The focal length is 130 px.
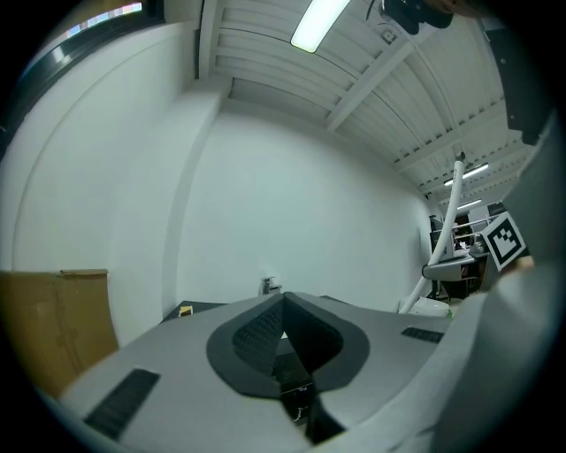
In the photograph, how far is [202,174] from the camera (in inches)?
34.76

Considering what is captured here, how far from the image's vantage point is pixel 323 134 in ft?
4.677

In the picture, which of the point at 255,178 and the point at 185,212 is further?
the point at 255,178

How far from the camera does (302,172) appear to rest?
3.947 ft

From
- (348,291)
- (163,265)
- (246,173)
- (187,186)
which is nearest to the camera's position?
(163,265)

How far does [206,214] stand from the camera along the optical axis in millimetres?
860

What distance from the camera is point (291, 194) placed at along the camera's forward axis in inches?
44.08

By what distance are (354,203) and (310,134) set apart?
3.072ft

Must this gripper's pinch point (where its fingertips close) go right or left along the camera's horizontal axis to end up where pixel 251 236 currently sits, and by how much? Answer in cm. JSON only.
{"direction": "left", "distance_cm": 24.3}

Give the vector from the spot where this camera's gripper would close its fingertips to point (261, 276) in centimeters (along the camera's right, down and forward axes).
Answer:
(-17.2, 31.2, 82.0)

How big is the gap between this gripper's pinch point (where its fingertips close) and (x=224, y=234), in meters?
0.885

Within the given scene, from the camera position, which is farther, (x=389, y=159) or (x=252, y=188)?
(x=389, y=159)

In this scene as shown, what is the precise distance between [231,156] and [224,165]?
11.1 cm

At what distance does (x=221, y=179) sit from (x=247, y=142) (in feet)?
1.426

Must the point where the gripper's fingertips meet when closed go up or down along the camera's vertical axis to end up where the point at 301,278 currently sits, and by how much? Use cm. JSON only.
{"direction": "down", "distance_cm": 36.7}

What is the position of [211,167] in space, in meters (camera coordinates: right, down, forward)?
(-0.559, -0.456, 0.913)

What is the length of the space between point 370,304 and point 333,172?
1.593 metres

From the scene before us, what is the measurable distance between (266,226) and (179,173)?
0.686 m

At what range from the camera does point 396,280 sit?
1.531 metres

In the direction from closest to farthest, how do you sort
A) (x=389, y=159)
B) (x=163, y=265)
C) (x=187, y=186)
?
(x=163, y=265) < (x=187, y=186) < (x=389, y=159)

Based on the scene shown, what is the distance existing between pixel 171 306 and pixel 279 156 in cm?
142.0

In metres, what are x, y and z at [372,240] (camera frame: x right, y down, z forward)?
(1.055, 0.165, 1.413)

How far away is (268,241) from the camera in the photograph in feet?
3.246

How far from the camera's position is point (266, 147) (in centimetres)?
110.9

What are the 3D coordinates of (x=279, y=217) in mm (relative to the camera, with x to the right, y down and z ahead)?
(-32, -73, 1050)

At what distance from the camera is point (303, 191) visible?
1.169 meters

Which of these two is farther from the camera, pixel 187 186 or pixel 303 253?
pixel 303 253
